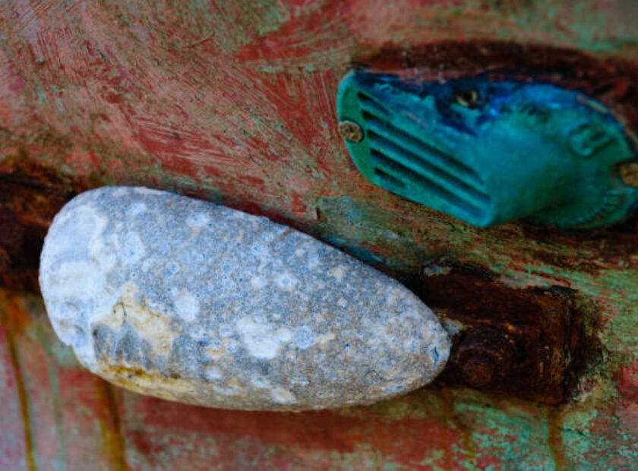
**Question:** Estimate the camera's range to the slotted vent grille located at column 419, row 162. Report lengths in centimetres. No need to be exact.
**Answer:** 45 centimetres

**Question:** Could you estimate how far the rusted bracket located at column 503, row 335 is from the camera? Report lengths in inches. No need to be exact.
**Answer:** 19 inches

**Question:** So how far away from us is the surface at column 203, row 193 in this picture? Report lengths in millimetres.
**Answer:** 538 millimetres

